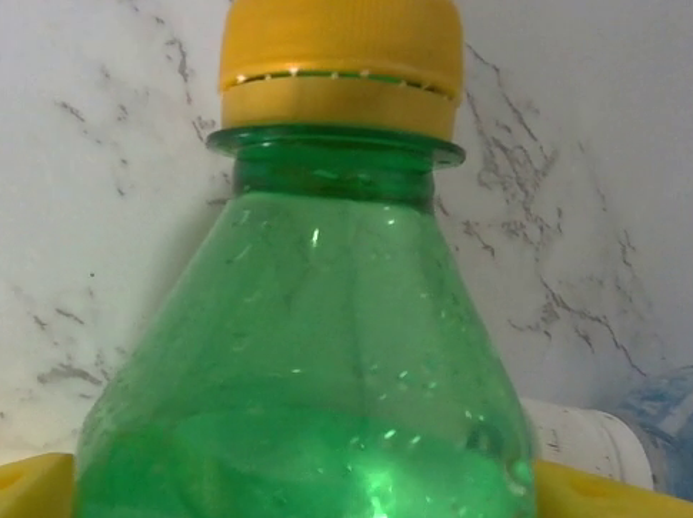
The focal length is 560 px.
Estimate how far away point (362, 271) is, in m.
0.079
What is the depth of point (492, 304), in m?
0.123
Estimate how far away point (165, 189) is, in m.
0.096
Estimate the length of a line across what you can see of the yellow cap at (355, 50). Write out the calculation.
True size ≈ 3.7 cm
Edges: (223, 43), (462, 57)
Size in pixels = √((462 - 223)² + (57 - 43)²) = 239 px
